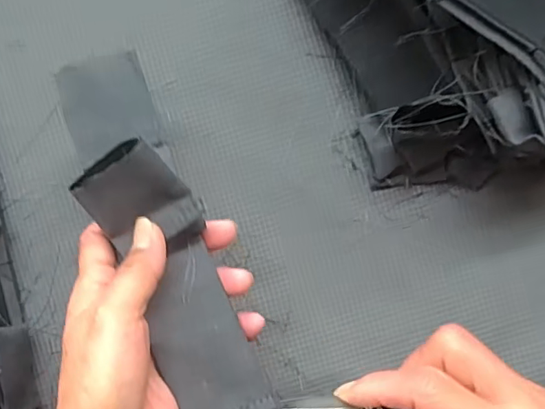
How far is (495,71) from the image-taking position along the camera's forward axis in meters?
0.31

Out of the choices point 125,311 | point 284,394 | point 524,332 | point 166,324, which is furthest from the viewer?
point 524,332

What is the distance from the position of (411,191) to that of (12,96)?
0.844 feet

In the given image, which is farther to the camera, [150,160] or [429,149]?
[429,149]

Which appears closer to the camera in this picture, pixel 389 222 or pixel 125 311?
pixel 125 311

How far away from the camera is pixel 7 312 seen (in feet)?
0.97

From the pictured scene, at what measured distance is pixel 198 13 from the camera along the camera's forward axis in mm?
353

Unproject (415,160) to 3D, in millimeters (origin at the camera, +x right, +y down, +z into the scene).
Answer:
(82, -24, 343)

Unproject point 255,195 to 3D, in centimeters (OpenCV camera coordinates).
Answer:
(-1.2, -0.5, 34.0)

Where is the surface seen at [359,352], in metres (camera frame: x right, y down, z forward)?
(0.053, 0.094, 0.338)

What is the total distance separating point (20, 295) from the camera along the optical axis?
302 millimetres

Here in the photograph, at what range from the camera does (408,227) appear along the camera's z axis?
0.35 meters

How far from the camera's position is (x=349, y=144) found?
35.0cm

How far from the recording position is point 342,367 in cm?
33.4

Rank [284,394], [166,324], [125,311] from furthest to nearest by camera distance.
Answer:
[284,394], [166,324], [125,311]

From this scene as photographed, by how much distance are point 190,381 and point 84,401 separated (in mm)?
61

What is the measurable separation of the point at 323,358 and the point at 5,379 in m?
0.19

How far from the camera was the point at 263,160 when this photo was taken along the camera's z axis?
13.57 inches

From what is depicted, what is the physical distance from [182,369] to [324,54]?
0.22 metres

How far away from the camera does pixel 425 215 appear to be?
35.4 cm

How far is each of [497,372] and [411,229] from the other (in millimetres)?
148

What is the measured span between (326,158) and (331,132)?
1.6 cm

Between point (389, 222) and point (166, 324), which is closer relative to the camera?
point (166, 324)
